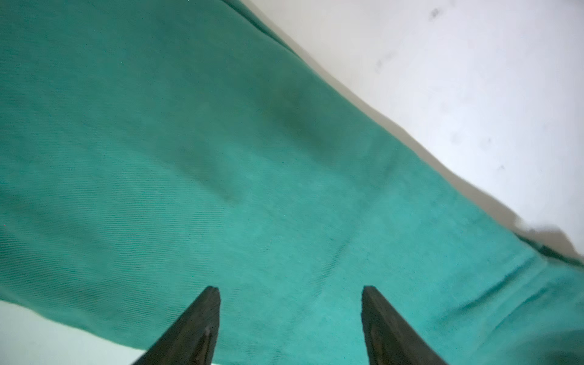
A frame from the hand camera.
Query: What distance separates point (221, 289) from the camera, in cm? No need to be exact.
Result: 16 cm
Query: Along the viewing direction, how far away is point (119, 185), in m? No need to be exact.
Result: 0.12 m
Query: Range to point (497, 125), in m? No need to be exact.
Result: 0.15 m
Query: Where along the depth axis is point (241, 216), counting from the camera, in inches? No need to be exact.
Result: 6 in
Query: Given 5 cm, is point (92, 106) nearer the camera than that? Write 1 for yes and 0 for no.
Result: 0
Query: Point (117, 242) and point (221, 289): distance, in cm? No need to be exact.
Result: 8 cm
